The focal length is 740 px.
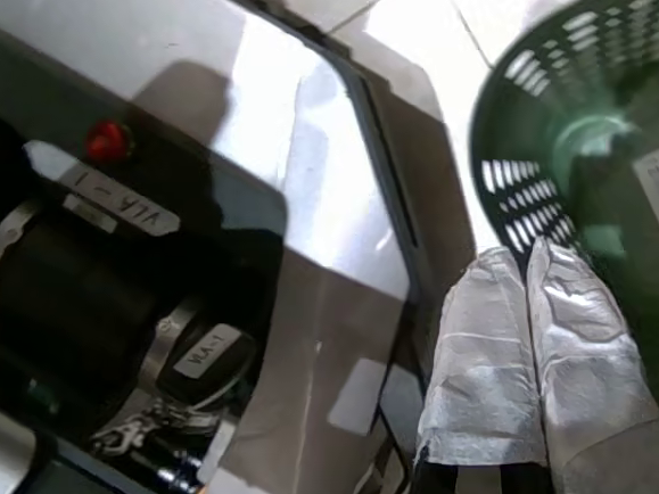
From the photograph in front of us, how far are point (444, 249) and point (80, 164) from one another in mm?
337

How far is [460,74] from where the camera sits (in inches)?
27.48

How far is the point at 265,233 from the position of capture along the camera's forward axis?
510 mm

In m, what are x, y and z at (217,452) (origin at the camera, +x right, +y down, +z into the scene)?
(-0.079, 0.150, 0.549)

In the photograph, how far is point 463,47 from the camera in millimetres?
693

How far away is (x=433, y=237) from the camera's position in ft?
2.374

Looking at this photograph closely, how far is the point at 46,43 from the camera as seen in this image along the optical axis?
536mm

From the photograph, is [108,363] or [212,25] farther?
[108,363]

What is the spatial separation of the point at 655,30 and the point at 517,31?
0.182 metres

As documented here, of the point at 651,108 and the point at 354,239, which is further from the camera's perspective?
the point at 651,108

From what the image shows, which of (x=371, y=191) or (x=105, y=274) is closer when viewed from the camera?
(x=371, y=191)

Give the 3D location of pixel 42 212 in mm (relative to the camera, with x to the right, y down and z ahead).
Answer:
(-216, -25, 617)

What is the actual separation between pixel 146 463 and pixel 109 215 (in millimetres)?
196

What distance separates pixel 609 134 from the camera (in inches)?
26.12

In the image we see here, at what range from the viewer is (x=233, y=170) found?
20.05 inches

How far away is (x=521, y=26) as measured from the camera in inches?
26.52

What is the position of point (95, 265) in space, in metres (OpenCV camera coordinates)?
(-0.174, 0.016, 0.600)

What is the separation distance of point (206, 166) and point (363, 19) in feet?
0.942

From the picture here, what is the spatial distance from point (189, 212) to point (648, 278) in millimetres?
428

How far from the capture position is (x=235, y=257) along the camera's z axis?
0.522 metres

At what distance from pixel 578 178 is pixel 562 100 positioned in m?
0.123
